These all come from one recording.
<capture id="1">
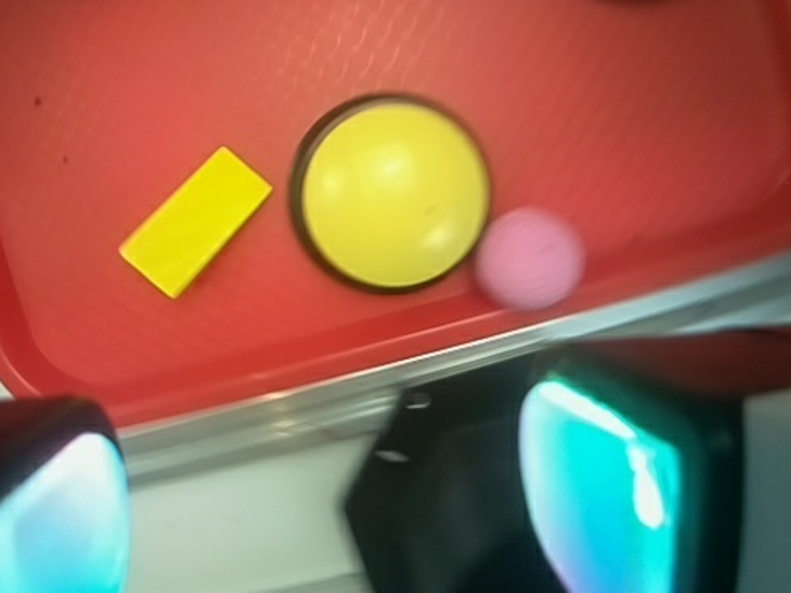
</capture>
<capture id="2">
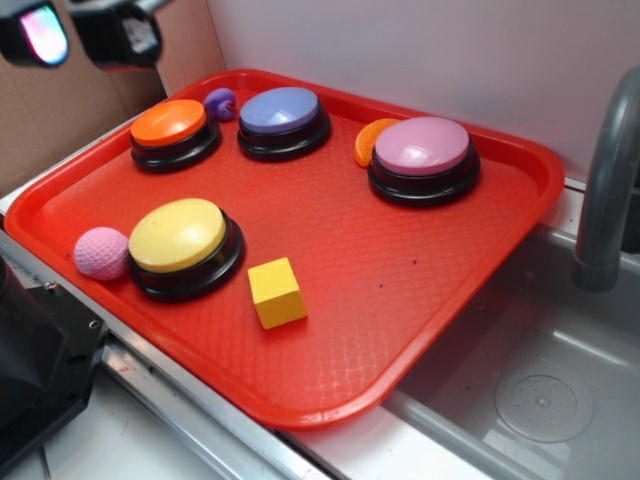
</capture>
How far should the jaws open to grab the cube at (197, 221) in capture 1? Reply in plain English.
That'd be about 31 mm.
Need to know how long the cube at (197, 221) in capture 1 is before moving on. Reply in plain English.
Roughly 64 mm.
